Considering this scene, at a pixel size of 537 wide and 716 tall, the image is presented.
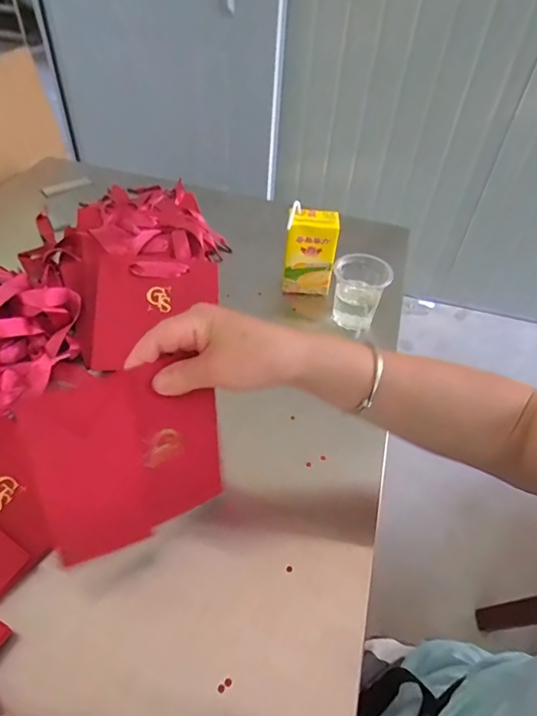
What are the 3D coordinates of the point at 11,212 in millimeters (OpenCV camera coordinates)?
(-431, -245, 759)

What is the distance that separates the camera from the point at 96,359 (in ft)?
1.680

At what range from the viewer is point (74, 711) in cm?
34.1

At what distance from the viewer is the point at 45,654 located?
0.349m

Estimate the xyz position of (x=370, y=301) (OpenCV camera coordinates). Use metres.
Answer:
(0.131, -0.072, 0.580)

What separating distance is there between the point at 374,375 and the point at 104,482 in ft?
0.710

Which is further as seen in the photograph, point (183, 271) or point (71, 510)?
point (183, 271)

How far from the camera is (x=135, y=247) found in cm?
55.6

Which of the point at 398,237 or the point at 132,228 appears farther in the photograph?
the point at 398,237

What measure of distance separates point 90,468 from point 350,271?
401 millimetres

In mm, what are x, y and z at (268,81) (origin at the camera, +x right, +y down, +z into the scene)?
(-1, -899, 1470)

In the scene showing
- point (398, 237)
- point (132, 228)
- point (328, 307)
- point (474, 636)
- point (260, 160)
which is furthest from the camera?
point (260, 160)

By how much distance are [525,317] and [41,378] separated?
6.677 feet

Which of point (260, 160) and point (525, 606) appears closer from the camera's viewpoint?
point (525, 606)

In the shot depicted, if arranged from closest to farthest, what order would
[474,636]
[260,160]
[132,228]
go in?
[132,228] < [474,636] < [260,160]

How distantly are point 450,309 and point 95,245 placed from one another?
1.710 m

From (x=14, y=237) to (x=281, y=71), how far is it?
1.101 meters

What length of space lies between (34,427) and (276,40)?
147.0 centimetres

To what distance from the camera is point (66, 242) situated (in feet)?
1.932

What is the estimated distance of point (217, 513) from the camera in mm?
506

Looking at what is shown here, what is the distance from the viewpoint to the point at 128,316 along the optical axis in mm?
528

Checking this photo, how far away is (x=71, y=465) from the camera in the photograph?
0.310m

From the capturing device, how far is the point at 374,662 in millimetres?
479
